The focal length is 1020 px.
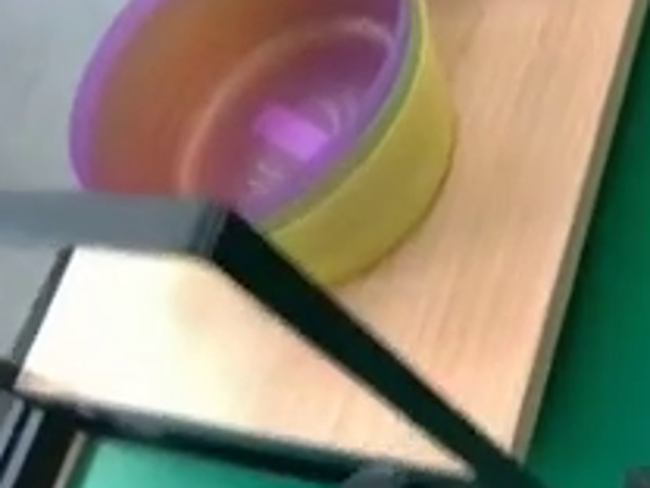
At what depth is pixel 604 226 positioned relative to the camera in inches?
13.45

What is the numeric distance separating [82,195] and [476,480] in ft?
0.441

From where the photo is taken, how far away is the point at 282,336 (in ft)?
1.085

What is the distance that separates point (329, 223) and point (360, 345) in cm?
10.3

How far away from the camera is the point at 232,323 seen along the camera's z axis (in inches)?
13.56

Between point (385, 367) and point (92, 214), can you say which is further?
point (385, 367)

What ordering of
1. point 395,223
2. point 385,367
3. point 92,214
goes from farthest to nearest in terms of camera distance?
point 395,223 → point 385,367 → point 92,214

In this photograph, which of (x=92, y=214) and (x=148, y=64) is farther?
(x=148, y=64)

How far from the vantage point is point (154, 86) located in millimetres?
356

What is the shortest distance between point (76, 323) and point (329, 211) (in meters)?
0.129

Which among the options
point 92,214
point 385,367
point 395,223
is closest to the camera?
point 92,214

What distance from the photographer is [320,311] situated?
0.623 ft

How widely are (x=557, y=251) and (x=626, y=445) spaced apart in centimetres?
6.4

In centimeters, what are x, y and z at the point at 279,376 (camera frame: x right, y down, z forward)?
(-1.4, 4.3, 32.3)

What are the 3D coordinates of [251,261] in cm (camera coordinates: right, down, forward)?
(-1.2, 0.3, 17.3)

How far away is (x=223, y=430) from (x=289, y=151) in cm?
9.6

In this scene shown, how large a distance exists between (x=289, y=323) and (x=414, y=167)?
0.134m

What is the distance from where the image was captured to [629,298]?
0.324 metres

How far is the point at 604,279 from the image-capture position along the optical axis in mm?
332

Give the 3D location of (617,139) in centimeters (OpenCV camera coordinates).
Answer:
(10.4, -3.7, 35.7)

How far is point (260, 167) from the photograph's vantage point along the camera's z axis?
35.4cm

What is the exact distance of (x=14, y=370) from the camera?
37.9 cm
